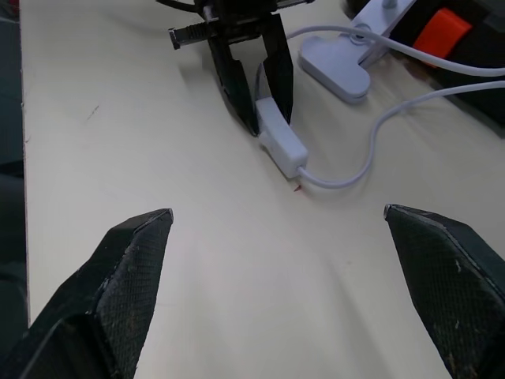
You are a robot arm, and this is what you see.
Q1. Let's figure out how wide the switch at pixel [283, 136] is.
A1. Approx. 24 mm.

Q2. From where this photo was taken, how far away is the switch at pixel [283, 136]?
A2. Approx. 202 mm.

